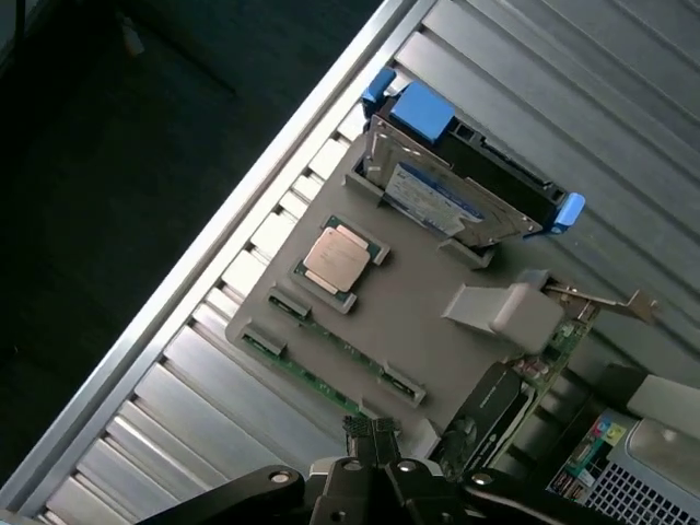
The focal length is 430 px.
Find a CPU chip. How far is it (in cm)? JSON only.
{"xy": [337, 259], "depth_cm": 34.2}
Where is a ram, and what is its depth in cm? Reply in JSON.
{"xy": [314, 378], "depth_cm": 34.0}
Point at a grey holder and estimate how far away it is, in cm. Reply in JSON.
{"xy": [416, 329], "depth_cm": 35.4}
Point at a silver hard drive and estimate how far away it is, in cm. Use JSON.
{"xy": [438, 197], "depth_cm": 25.9}
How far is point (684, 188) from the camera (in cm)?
36.6
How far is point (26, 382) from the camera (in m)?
1.19
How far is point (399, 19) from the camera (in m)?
0.37
